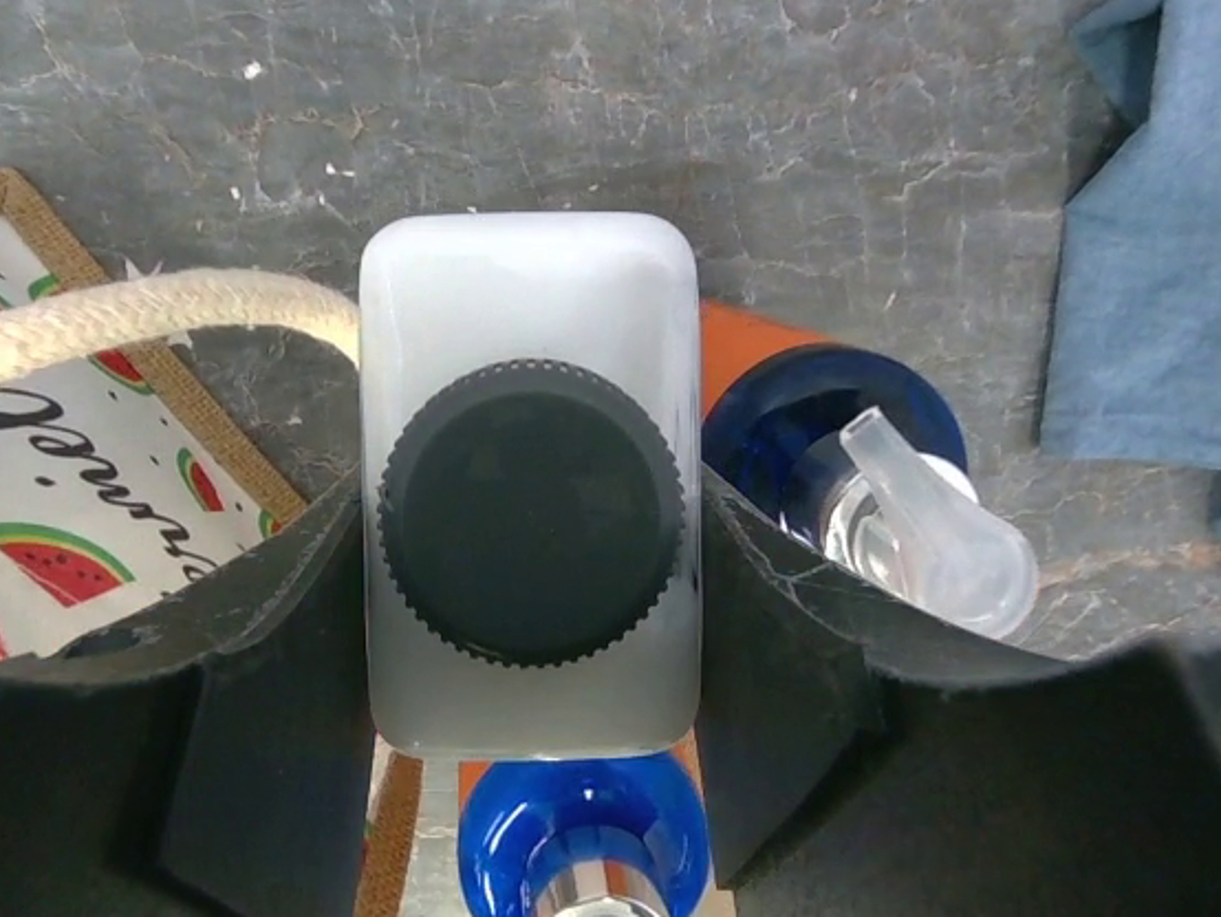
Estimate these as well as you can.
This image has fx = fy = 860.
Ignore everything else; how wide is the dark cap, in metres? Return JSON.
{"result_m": 0.038}
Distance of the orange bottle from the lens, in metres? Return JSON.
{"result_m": 0.193}
